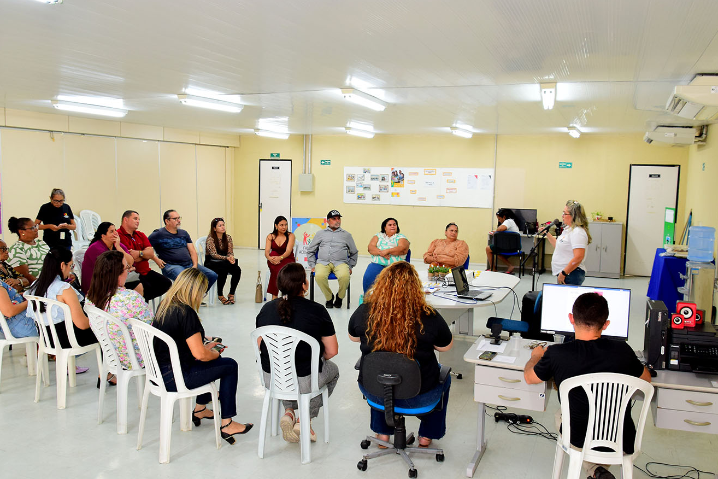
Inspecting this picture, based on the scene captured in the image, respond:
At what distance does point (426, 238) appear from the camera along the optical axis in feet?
41.4

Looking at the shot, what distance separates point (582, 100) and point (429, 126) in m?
3.77

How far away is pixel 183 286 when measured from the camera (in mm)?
3559

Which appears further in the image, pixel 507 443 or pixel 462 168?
pixel 462 168

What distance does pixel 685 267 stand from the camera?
7.18 m

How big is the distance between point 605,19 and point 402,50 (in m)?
1.49

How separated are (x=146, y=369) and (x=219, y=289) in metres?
4.56

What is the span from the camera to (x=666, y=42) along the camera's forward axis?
3.92m

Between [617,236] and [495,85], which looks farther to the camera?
[617,236]

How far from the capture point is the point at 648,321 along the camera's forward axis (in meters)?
3.38

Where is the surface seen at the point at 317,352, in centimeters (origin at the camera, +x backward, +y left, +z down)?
(-347, 26, 70)

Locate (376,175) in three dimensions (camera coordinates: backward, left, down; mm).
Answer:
(-12880, -405, -1475)

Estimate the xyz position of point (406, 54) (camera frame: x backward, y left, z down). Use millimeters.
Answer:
(-4480, -381, -1478)

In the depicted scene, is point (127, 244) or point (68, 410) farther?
point (127, 244)

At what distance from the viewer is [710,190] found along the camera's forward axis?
781cm

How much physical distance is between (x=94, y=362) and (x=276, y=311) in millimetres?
2896

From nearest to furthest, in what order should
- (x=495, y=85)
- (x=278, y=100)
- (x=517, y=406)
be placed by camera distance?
1. (x=517, y=406)
2. (x=495, y=85)
3. (x=278, y=100)

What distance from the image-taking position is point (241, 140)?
14.0 metres

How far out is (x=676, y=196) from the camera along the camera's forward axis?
420 inches

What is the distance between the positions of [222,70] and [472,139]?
7.76 metres

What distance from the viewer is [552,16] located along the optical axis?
3.37 meters

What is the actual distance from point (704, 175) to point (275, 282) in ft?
21.5

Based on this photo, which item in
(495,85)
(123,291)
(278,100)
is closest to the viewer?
(123,291)
